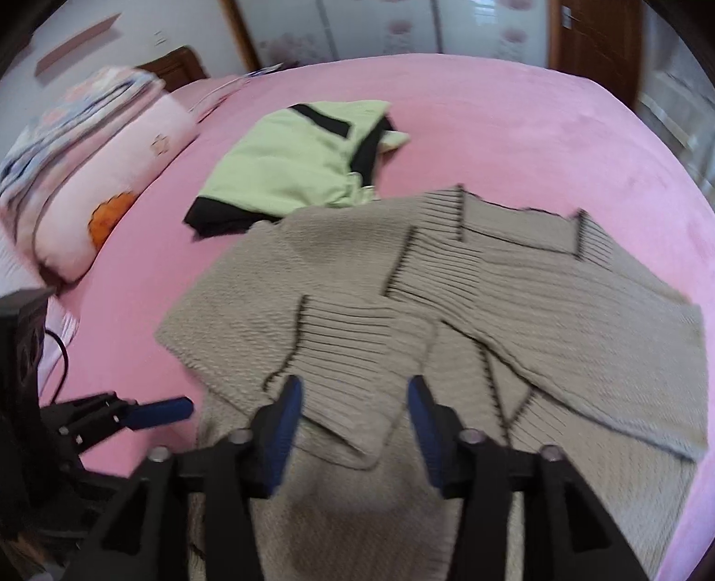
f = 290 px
Query: Is point <202, 396> nearer to the point the photo was taken from than point <554, 114>? Answer yes or no.
Result: yes
Query: Any idea how far point <202, 396> is from point <260, 253>?
Result: approximately 156 mm
Query: What depth would a depth sensor at the camera report for point <270, 271>?
Result: approximately 268 mm
Query: Of the two, point <175, 473> and point <260, 253>, which is closest to the camera?
Result: point <175, 473>
Query: Which one is closer up, point <471, 210> or point <393, 482>?
Result: point <393, 482>
Query: what is distance between point <471, 210> and point <175, 473>
Result: approximately 314 mm
Query: Kindly provide the distance between point <554, 114> and point <270, 271>.
Result: approximately 674 mm
